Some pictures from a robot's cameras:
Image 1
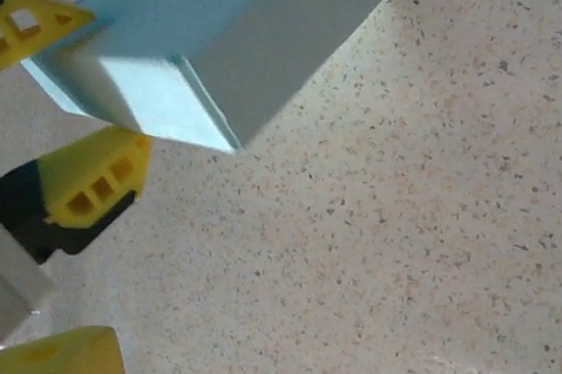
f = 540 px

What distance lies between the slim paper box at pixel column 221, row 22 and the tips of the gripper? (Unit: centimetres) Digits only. 11.8
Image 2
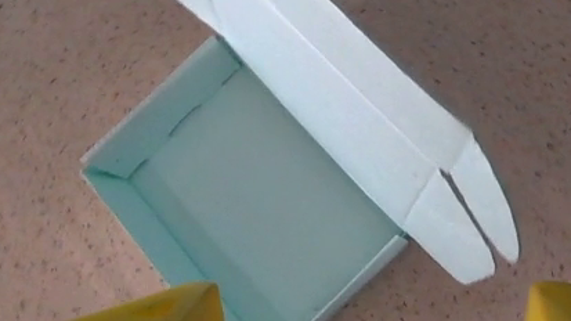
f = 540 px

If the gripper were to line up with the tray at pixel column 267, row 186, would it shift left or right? left
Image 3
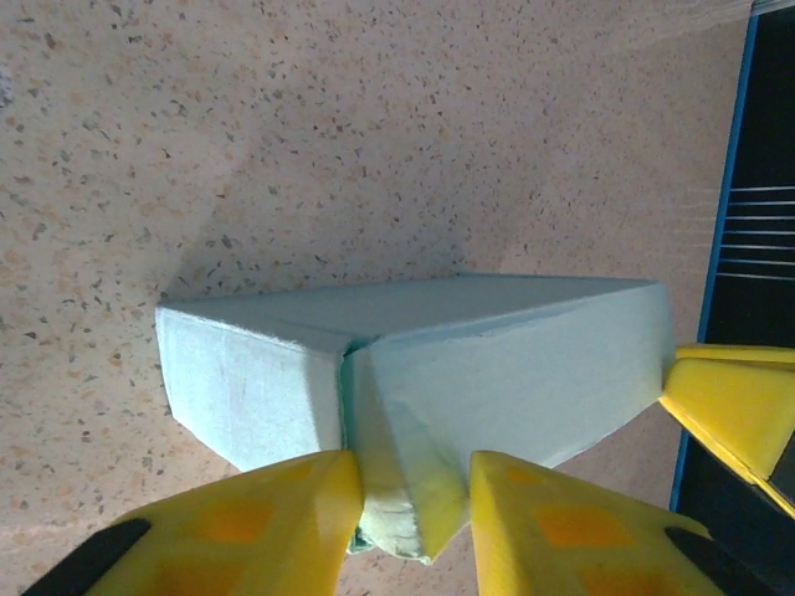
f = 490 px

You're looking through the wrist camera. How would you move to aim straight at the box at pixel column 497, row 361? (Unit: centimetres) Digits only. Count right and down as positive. (2.1, -1.1)
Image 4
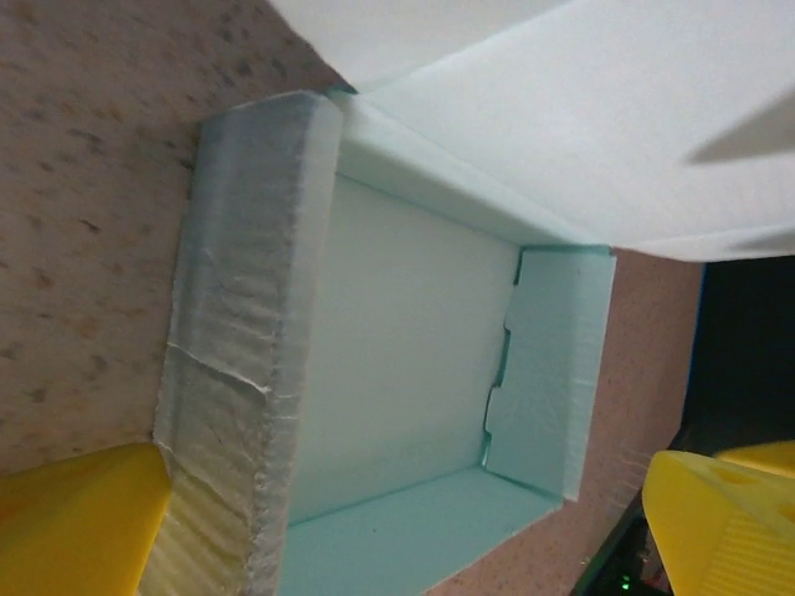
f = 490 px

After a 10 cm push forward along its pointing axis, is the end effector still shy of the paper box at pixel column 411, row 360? No.
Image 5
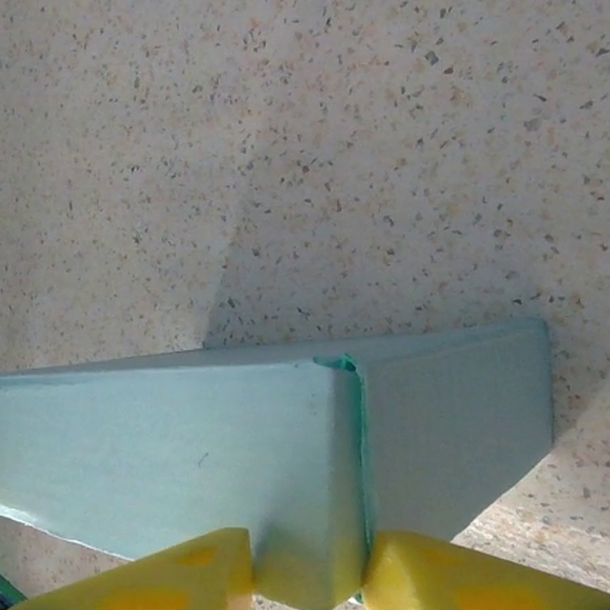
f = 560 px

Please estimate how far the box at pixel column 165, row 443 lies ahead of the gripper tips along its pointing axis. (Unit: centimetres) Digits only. 2.4
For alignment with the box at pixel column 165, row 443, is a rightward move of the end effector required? No.
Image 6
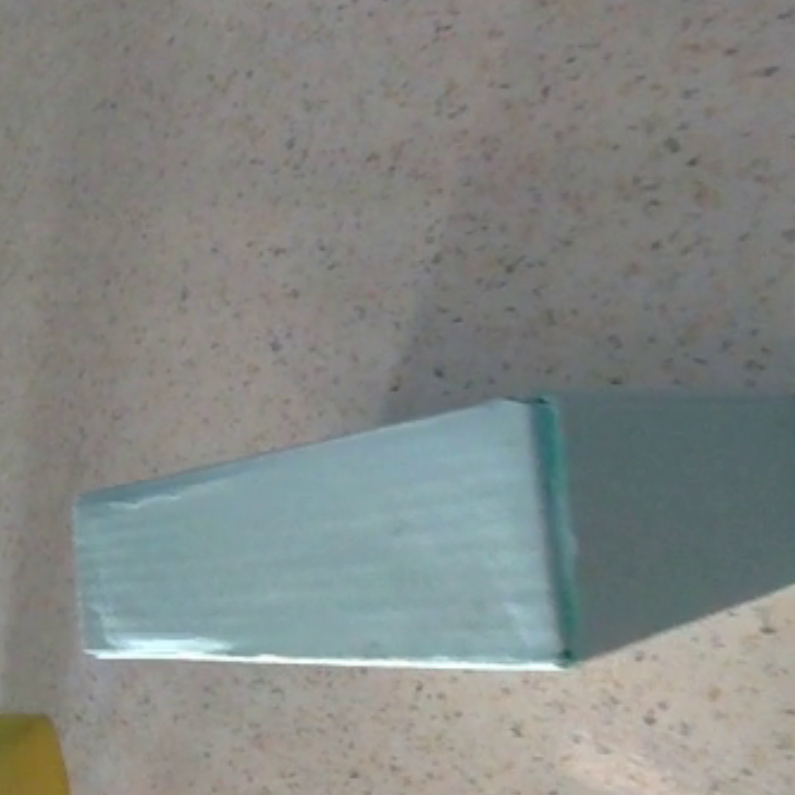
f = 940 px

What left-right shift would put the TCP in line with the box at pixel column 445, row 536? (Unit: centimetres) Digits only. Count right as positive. -0.2
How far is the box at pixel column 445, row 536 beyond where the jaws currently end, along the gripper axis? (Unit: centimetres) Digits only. 5.9
